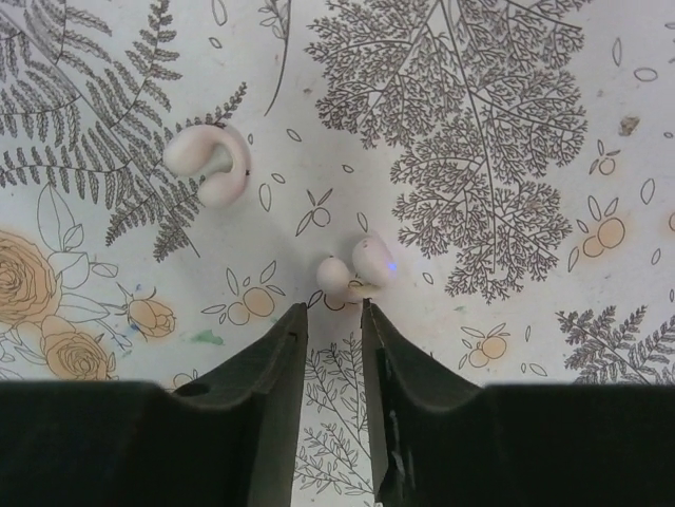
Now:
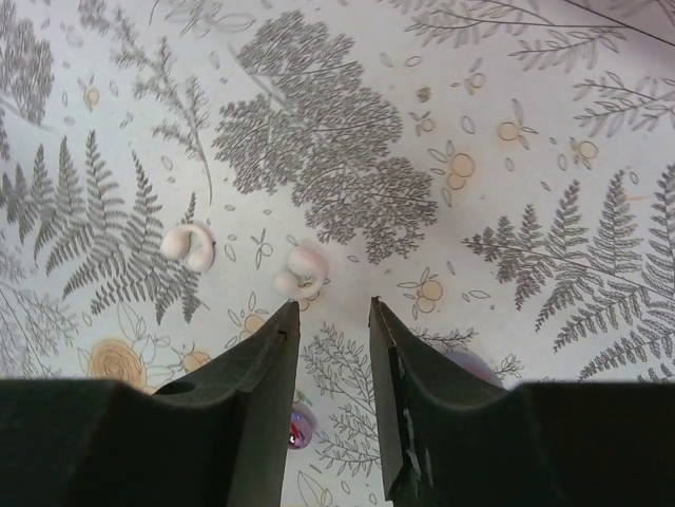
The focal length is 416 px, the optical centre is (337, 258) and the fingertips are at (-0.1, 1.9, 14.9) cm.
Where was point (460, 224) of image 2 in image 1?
[566, 294]
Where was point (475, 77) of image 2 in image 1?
out of view
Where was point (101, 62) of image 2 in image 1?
out of view
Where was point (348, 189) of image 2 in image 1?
[470, 194]
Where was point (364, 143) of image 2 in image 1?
[523, 146]
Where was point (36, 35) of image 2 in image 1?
out of view
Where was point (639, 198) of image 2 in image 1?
out of view
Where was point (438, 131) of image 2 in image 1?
[613, 180]
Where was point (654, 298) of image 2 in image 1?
out of view
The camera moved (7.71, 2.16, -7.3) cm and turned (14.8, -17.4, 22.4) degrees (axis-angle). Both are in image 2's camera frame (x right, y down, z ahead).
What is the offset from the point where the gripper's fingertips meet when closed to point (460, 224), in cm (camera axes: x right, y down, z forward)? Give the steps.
Match in image 1: (566, 294)
Lens distortion: small
Corrected for the turn = (566, 294) rotated by (-14.8, 17.4, -22.4) degrees = (800, 279)
Parallax in x = 800 - 460 = 340 px
Pixels from centre = 800 - 337 = 463 px
Depth = (focal length * move right - pixels from centre * move ahead) / parallax = (416 * 7.71 - 463 * (-7.3)) / 340 = (3207.36 - (-3379.9)) / 340 = 6587.26 / 340 = 19.4 cm
Right of the camera = (x - centre x) * depth / focal length = (460 - 337) * 19.4 / 416 = 5.7 cm
Down from the camera = (y - centre y) * depth / focal length = (224 - 258) * 19.4 / 416 = -1.6 cm
Offset = (right, down, depth) - fingertips = (5.7, -1.6, 19.4) - (-0.1, 1.9, 14.9) = (5.8, -3.5, 4.5) cm
Between the fingers? no
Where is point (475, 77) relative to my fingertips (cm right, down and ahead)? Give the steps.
Match in image 1: out of view, so can't triangulate
Depth ~ 18.3 cm
Right of the camera = (x - centre x) * depth / focal length = (475 - 337) * 18.3 / 416 = 6.1 cm
Down from the camera = (y - centre y) * depth / focal length = (77 - 258) * 18.3 / 416 = -8.0 cm
Offset = (right, down, depth) - fingertips = (6.1, -8.0, 18.3) - (-0.1, 1.9, 14.9) = (6.2, -9.9, 3.4) cm
Between the fingers? no
